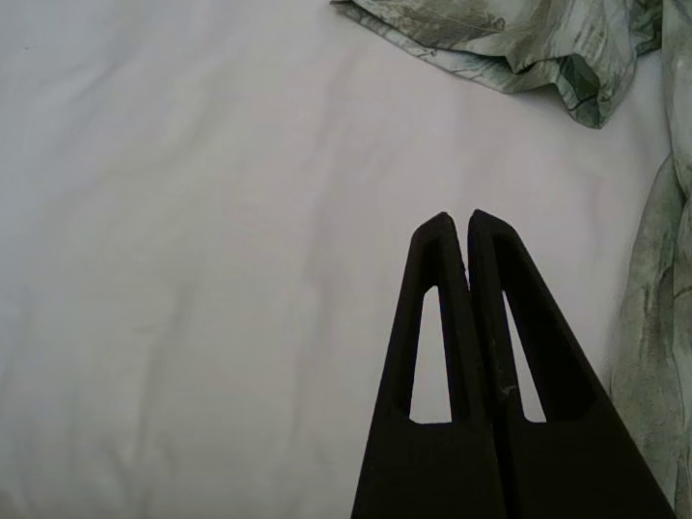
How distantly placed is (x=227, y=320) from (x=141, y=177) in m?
0.088

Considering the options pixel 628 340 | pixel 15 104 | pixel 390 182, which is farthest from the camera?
pixel 15 104

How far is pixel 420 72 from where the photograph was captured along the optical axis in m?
0.321

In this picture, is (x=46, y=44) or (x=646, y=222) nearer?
(x=646, y=222)

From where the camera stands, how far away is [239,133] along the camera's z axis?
1.027 ft

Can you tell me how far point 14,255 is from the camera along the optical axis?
301 mm

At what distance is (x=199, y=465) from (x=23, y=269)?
0.396 ft

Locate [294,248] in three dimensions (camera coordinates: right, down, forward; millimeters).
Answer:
(-22, -4, 278)

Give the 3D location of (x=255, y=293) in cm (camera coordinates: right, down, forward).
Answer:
(-3.8, 1.5, 27.2)

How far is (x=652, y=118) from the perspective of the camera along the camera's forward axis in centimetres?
28.5

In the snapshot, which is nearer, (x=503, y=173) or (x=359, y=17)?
(x=503, y=173)

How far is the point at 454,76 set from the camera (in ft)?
1.044

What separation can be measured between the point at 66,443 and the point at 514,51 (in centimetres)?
27.1

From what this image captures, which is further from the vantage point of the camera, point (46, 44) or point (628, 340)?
point (46, 44)

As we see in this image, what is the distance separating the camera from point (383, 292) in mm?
264

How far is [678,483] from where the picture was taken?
0.212 meters

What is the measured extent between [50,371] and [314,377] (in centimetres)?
11.3

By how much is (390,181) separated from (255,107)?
0.084 metres

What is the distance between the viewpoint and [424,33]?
33.4 centimetres

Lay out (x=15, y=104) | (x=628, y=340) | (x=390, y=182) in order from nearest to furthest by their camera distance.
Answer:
(x=628, y=340) < (x=390, y=182) < (x=15, y=104)

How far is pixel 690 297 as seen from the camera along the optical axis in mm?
222

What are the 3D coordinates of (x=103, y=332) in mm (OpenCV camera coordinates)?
(-102, 31, 278)

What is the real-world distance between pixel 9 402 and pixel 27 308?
0.040m
